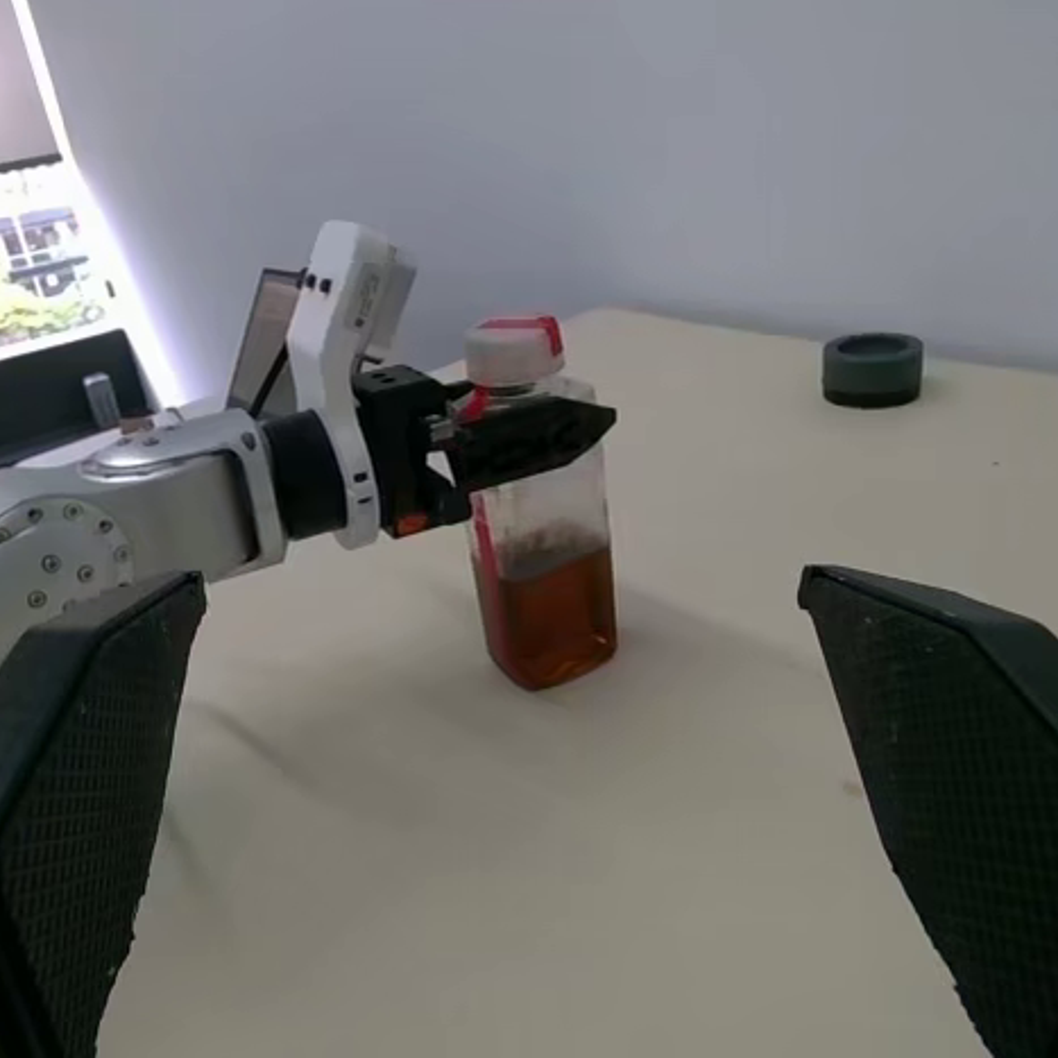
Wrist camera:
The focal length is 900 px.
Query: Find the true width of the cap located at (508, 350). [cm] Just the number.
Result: 3.8
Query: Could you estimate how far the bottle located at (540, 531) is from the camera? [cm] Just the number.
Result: 36.7
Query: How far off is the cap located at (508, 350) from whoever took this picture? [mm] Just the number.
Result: 350
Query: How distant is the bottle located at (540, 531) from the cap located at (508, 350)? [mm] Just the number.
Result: 74
